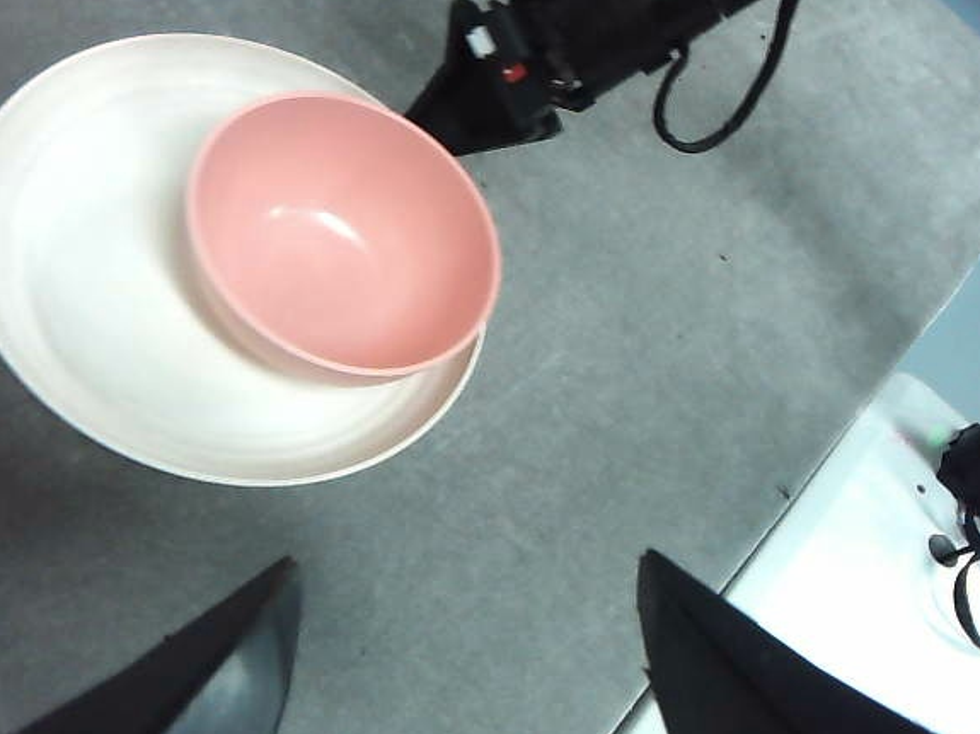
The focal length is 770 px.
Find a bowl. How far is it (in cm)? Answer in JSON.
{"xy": [343, 237], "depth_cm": 35.6}
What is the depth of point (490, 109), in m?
0.363
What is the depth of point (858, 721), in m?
0.075
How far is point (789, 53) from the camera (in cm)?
64.7
